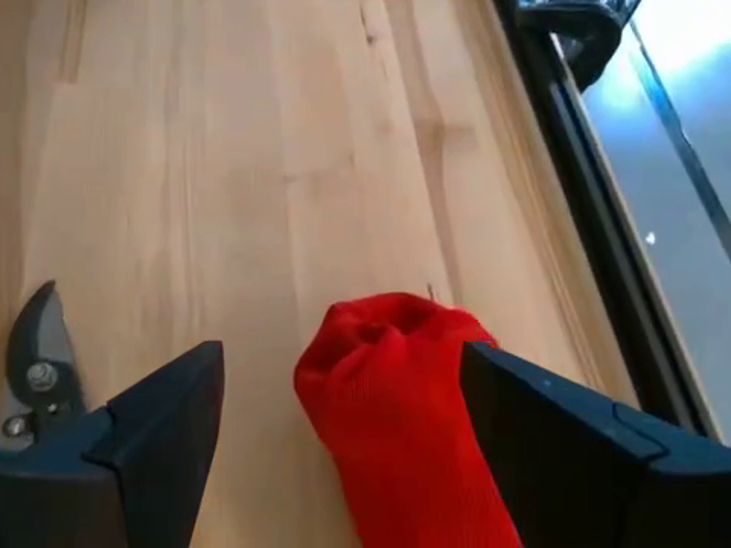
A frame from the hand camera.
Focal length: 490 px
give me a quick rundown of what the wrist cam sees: A light wooden surface with a bright red piece of fabric lying between two dark gripper fingers. A bladed hand tool is partly in view at the left edge. A dark strip and a shiny bluish-grey surface run along the upper right.
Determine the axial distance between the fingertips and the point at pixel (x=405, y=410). 0.048 metres.
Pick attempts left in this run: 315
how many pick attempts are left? 315 pick attempts
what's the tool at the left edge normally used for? It's normally used for cutting stems and small branches.
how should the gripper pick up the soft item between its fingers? Pinch a fold and lift gently
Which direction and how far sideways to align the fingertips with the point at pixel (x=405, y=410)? Right by 0.024 metres.
